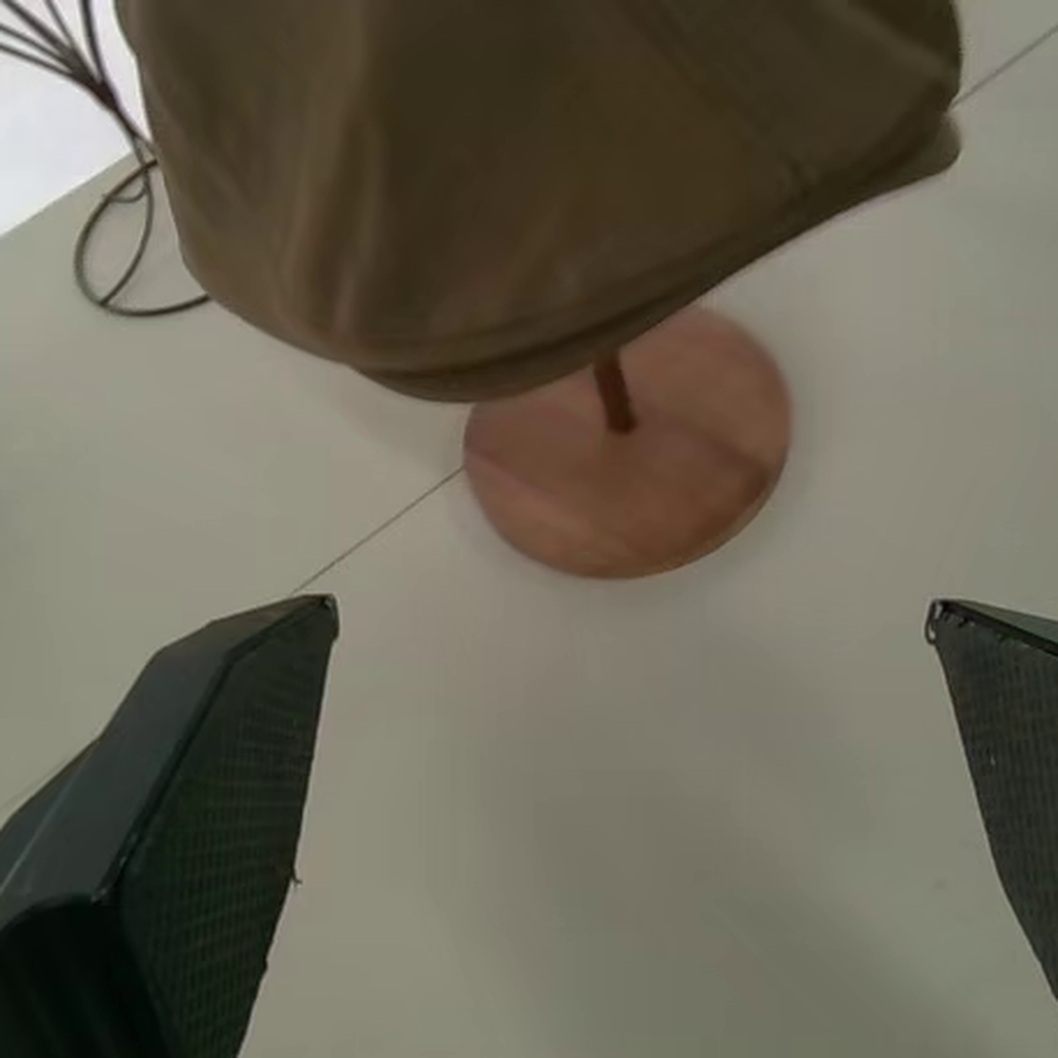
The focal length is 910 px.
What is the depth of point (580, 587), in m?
0.366
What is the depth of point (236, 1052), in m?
0.075
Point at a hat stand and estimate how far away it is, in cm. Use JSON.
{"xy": [622, 472], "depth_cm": 37.7}
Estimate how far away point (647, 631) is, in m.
0.349
